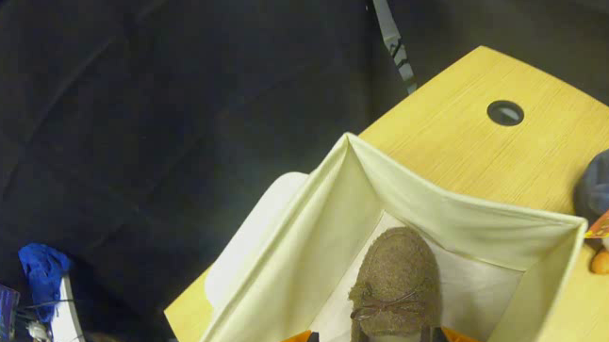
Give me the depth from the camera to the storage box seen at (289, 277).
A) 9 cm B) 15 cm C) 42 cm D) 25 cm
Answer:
D) 25 cm
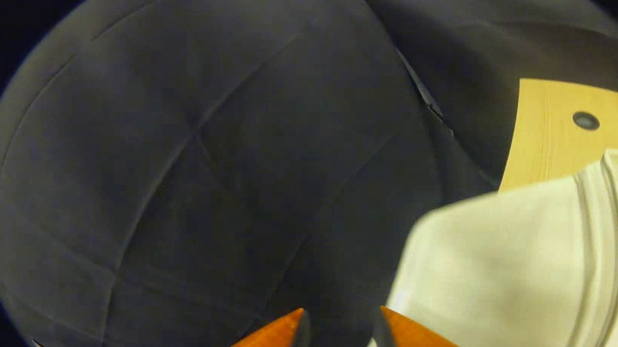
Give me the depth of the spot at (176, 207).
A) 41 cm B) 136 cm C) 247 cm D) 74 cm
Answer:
A) 41 cm
